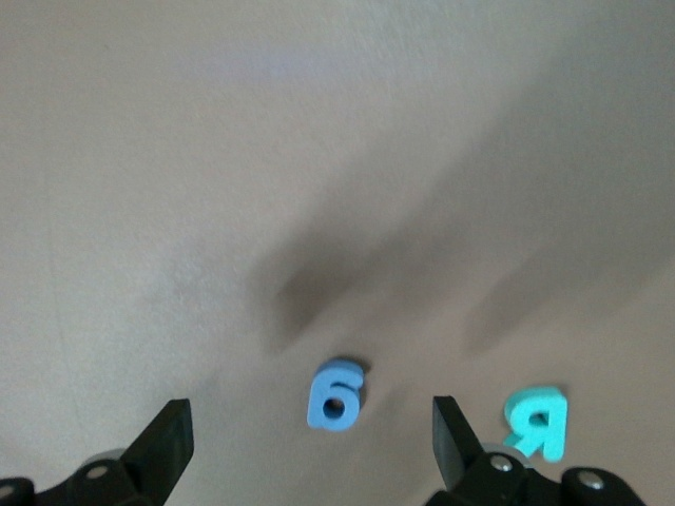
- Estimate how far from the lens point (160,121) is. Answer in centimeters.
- Estimated at 16.8 cm.
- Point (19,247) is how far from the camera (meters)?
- The camera is 0.183 m from point (19,247).
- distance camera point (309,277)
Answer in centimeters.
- 18.1 cm from the camera.
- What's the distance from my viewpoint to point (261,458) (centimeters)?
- Its depth is about 20.4 cm.
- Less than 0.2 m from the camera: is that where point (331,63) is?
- Yes
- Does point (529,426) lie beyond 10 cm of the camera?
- Yes
